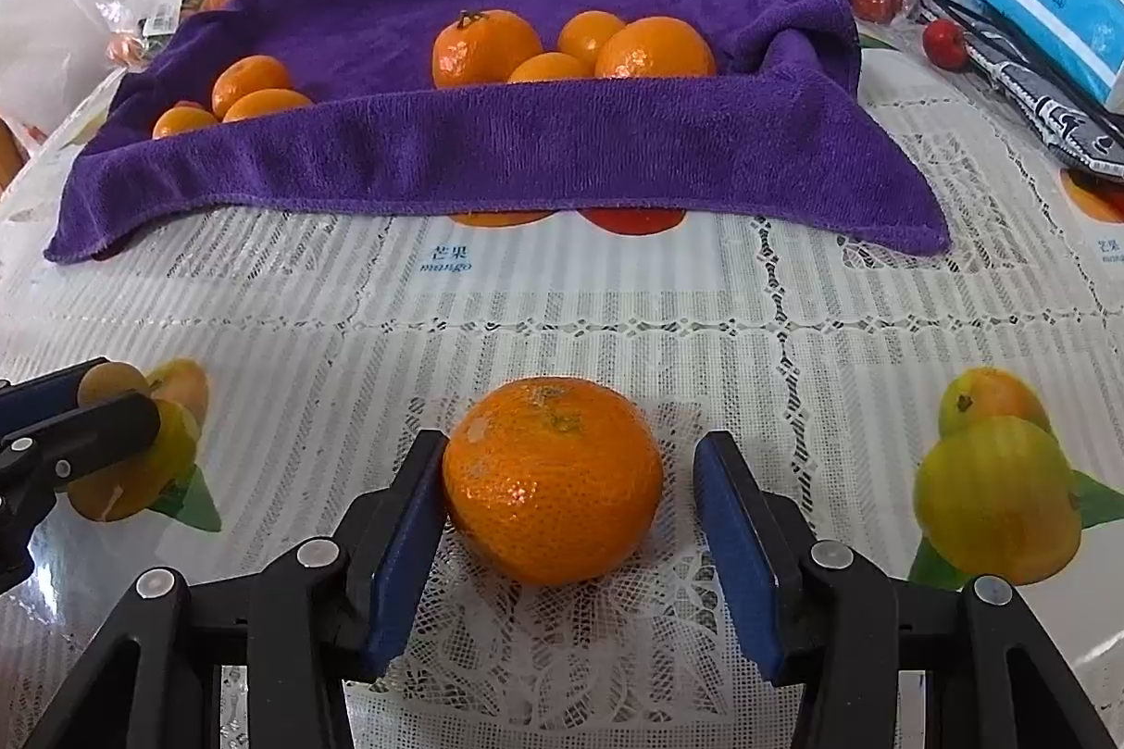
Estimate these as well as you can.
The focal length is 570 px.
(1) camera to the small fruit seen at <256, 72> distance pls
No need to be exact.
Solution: 0.22 metres
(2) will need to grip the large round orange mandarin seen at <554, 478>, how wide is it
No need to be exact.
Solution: 0.04 metres
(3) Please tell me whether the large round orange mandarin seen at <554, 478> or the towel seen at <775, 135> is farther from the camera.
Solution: The towel
